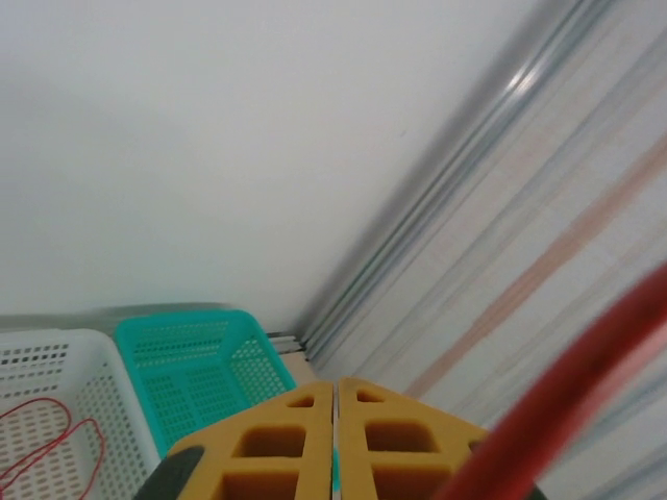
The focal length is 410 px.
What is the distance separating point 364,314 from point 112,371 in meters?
0.536

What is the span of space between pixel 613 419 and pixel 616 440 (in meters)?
0.030

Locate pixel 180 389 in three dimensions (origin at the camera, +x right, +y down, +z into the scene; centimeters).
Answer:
(-25.4, 24.2, 69.0)

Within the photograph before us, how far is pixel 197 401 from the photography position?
68.9cm

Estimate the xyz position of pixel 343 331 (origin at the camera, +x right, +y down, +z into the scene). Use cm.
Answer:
(3.3, 19.9, 96.0)

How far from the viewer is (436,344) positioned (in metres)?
0.810

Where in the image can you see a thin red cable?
(567, 388)

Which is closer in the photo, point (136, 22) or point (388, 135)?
point (136, 22)

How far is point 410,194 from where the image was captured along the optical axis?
869mm

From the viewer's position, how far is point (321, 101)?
0.606 meters

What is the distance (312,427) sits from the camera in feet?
0.226

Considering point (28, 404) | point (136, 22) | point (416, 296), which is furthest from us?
point (416, 296)

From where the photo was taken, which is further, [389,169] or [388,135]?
[389,169]

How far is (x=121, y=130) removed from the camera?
0.474m

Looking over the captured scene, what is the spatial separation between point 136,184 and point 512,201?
0.623 m

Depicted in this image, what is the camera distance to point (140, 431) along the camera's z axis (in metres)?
0.492

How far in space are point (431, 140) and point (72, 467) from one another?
79.4 cm

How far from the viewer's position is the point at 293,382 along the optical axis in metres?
0.709
